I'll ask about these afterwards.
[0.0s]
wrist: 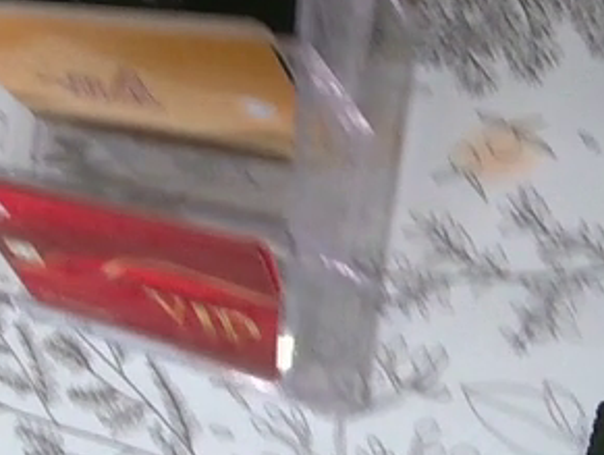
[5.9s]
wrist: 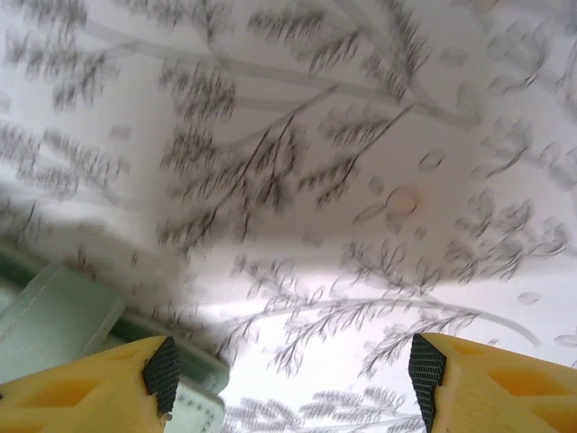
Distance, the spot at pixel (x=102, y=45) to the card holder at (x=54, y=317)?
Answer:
They're about 0.066 meters apart.
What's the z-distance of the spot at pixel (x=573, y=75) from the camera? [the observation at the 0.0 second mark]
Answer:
Estimated at 0.178 meters.
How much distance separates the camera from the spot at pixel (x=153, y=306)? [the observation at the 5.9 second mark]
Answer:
Close to 0.106 meters.
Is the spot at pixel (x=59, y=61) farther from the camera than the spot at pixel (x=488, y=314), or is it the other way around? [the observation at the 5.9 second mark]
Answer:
It's the spot at pixel (x=488, y=314).
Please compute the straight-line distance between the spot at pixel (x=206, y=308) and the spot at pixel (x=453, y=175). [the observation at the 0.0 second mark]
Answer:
About 0.063 meters, straight-line.
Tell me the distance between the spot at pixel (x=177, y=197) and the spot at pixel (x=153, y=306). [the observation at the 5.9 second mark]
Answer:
I'd say 0.036 meters.
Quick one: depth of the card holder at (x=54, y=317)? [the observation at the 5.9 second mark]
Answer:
Estimated at 0.086 meters.
